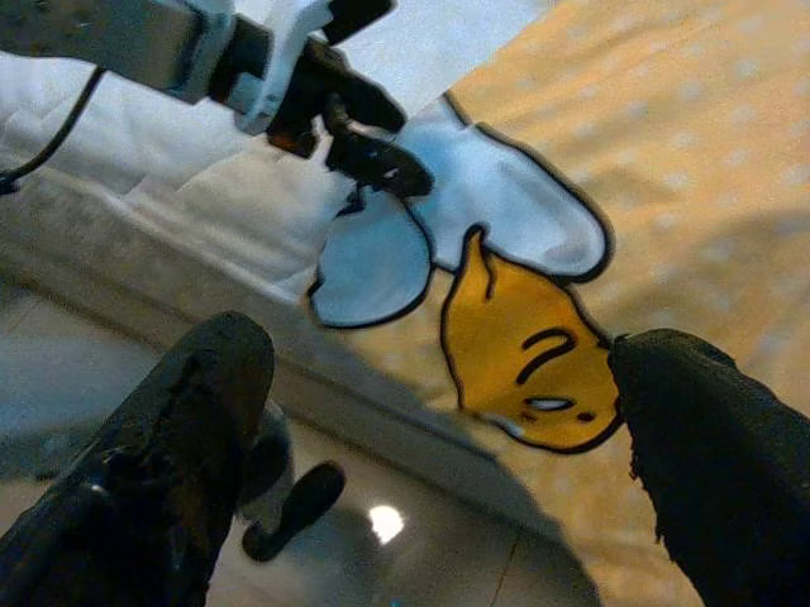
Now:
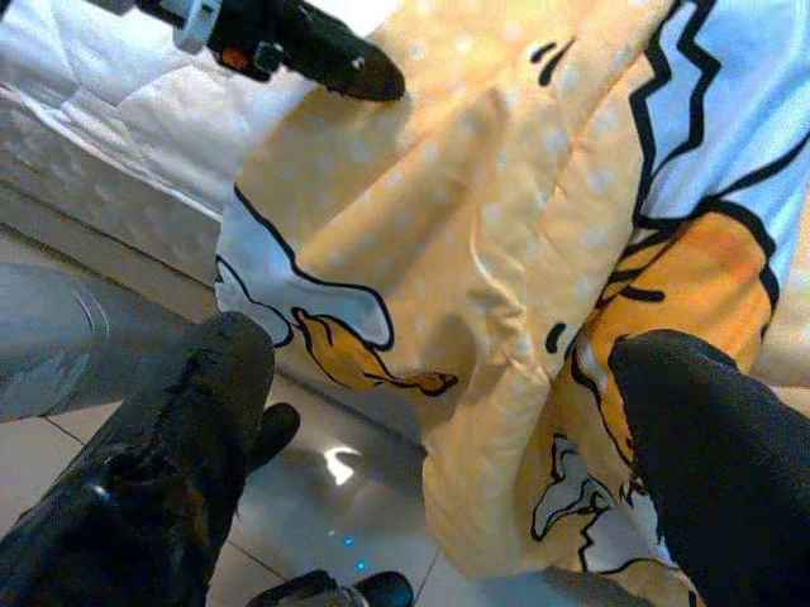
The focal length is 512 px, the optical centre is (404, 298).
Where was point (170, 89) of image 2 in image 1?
[225, 171]
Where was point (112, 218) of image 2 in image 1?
[166, 288]
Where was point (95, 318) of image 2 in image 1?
hidden
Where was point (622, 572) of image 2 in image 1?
out of view
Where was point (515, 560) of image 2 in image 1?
out of view
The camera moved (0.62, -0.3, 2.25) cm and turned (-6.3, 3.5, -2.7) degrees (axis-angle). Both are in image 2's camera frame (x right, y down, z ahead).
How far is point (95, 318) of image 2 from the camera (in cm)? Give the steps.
Same point in image 1: hidden, so can't triangulate
Estimated depth ≈ 34.4 cm
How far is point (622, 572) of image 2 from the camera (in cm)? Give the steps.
Same point in image 1: out of view, so can't triangulate
Estimated depth ≈ 44.5 cm
